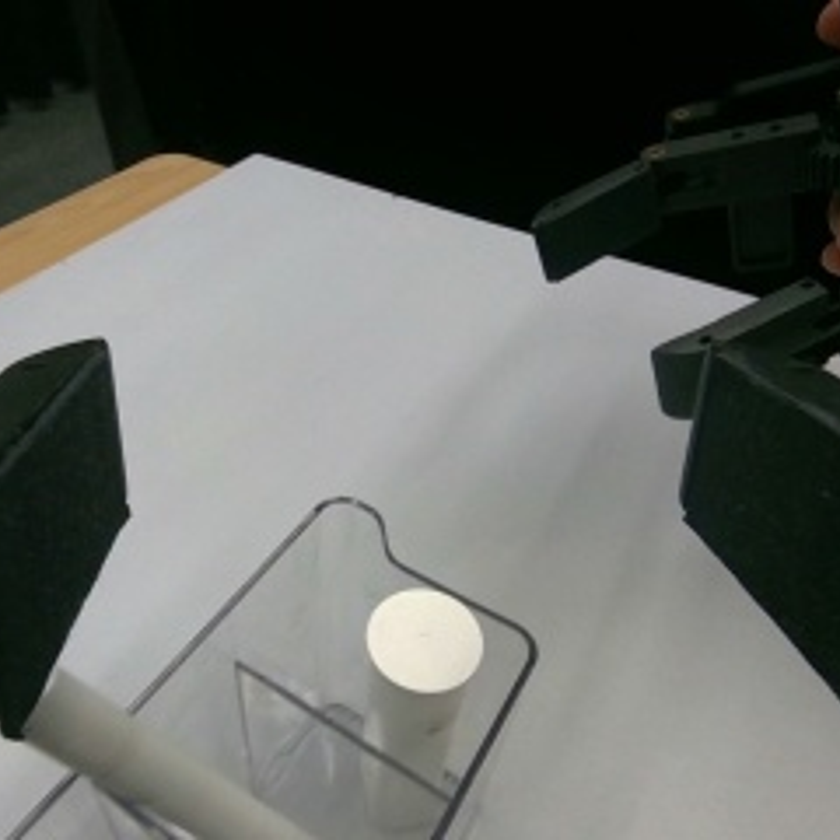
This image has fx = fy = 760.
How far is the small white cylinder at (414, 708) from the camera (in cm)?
18.3
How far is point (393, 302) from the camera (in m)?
0.441
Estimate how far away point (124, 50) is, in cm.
130.8
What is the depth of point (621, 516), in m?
0.322
